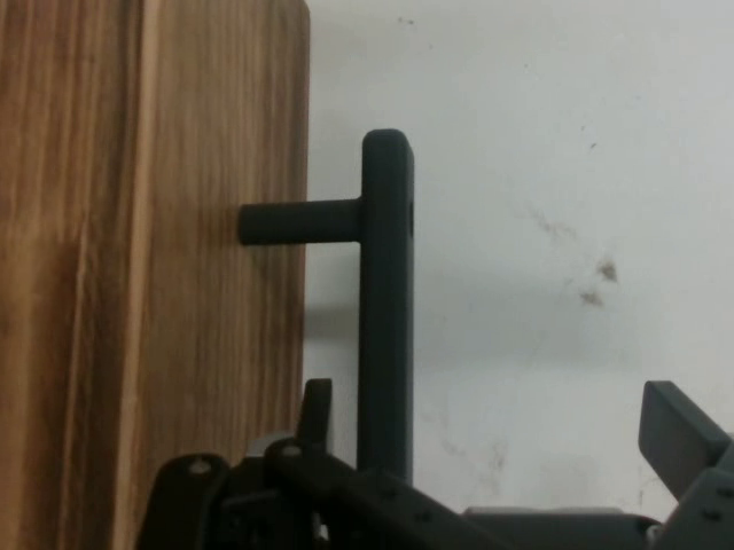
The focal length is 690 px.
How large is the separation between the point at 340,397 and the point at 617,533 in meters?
0.18

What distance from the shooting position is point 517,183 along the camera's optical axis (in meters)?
0.27

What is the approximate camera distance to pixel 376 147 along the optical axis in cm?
21.3

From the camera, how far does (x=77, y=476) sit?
0.502 feet

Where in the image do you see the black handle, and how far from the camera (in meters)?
[385, 299], 0.205 meters

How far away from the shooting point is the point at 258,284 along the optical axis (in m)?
0.24

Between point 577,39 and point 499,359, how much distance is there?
0.13 m

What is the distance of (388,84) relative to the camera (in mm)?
293

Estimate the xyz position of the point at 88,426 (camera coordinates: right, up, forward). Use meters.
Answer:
(-0.062, -0.034, 0.156)

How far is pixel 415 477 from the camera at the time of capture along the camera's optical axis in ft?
0.87

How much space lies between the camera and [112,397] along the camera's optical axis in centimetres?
16.1

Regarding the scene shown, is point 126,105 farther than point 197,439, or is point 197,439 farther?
point 197,439

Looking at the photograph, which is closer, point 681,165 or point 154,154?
point 154,154

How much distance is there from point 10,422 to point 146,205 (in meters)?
0.06

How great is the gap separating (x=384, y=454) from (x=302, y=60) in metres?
0.17

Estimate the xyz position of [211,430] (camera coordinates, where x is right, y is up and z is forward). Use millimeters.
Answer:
(-45, -45, 201)

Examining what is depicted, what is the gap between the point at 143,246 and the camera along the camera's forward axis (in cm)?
17.1

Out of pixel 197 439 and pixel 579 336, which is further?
pixel 579 336
